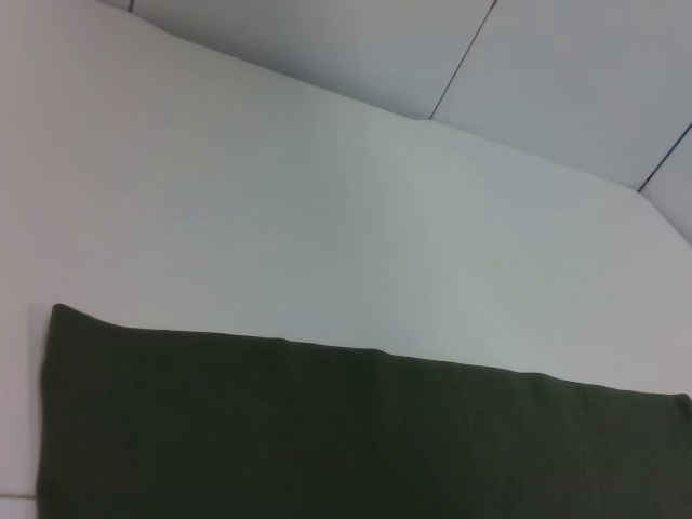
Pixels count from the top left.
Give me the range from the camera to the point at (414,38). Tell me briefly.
Estimated at 30.2 inches.
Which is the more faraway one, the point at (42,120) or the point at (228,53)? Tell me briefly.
It would be the point at (228,53).
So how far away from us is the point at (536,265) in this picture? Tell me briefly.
It's 25.4 inches away.
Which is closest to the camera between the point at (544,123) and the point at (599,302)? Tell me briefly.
It's the point at (599,302).
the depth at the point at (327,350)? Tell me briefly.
16.4 inches from the camera.
